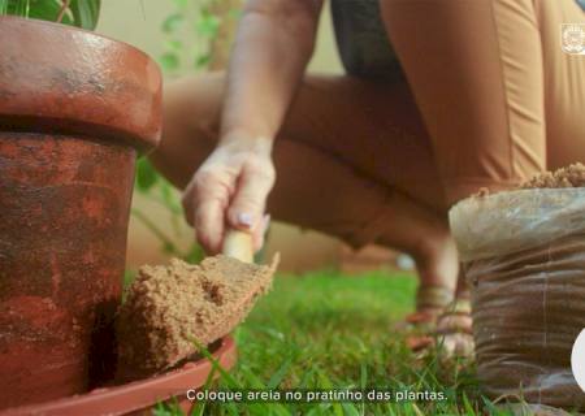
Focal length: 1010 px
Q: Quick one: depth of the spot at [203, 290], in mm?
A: The depth is 841mm.
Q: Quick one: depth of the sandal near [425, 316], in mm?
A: The depth is 1330mm.
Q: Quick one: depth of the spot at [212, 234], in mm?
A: The depth is 983mm.
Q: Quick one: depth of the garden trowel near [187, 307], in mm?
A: The depth is 815mm.
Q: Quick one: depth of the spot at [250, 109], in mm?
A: The depth is 1118mm.
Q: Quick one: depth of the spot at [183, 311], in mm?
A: The depth is 809mm.
